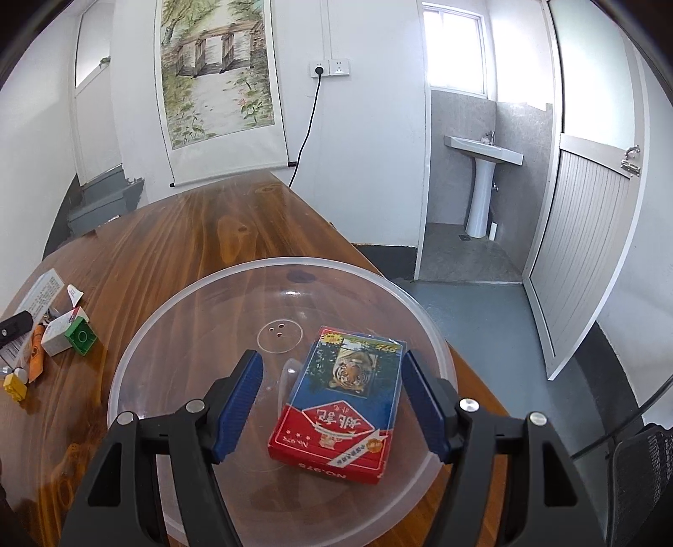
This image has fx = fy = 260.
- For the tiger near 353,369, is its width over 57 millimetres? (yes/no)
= no
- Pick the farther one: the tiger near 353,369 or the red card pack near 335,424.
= tiger
